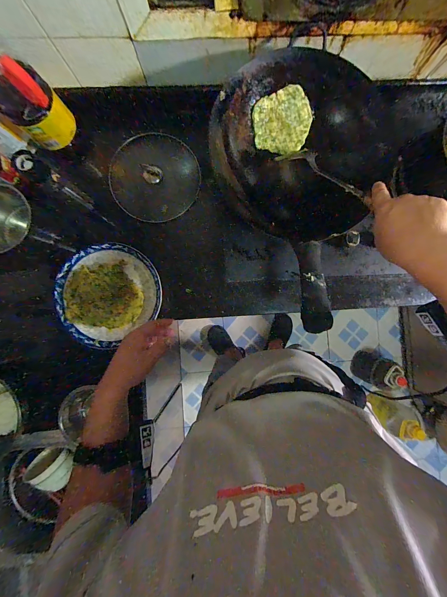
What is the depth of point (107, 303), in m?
0.640
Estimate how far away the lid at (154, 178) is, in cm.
67.6
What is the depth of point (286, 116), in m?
0.598
